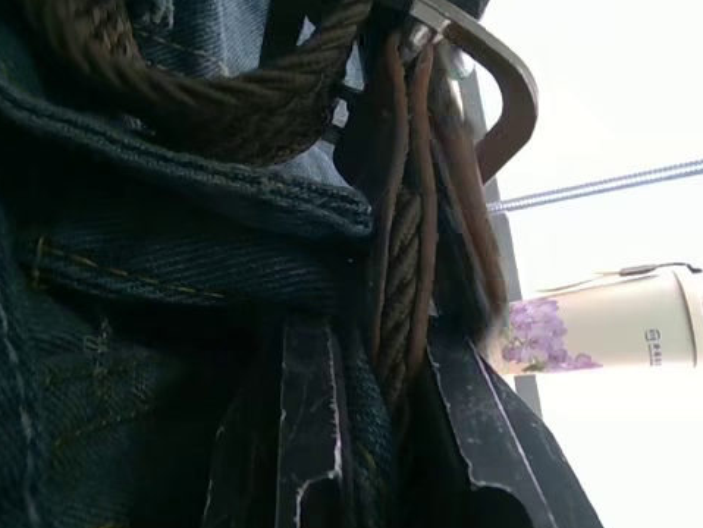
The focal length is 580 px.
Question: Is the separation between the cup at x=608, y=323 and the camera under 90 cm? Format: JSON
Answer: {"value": true}

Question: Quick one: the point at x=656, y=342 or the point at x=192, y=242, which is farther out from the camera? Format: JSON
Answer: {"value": "point at x=656, y=342"}

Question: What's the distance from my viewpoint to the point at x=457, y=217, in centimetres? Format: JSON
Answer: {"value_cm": 8.1}

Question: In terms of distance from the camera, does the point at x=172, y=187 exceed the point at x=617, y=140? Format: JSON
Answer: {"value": false}

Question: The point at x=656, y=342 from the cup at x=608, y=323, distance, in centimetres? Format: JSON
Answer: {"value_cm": 4.0}

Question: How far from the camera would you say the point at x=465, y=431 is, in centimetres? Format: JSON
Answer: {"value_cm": 6.3}

